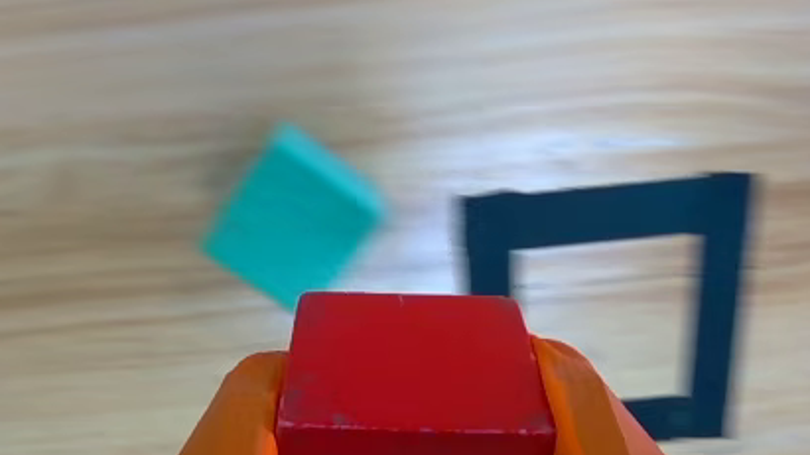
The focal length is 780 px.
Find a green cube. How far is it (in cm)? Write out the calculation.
Pixel: (294, 217)
Edges: (239, 183), (350, 260)
Apparent size = sqrt((350 - 239)^2 + (260 - 183)^2) = 135 px
Real size ≈ 3.8 cm
Distance = focal length * real size / apparent size = 780 * 3.8 / 135 = 22.0 cm
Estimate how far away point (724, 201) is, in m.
0.263
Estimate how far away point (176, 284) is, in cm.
27.0
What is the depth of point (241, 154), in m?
0.254
